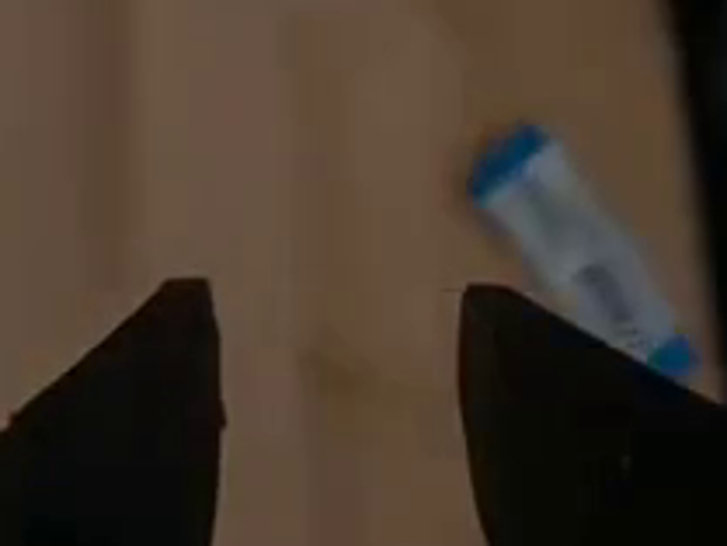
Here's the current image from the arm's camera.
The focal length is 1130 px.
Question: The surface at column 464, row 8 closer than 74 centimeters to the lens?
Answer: yep

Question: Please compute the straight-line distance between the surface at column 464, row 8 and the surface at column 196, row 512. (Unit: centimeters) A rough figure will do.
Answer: I'd say 29 centimeters.

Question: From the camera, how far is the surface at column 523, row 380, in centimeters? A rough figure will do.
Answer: Its depth is about 9 centimeters.

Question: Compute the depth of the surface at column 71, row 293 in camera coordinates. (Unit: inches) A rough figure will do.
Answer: 11 inches.

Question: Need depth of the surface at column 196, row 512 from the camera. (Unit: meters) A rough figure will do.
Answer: Around 0.09 meters.

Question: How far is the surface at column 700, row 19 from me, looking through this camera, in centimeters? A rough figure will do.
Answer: 41 centimeters.

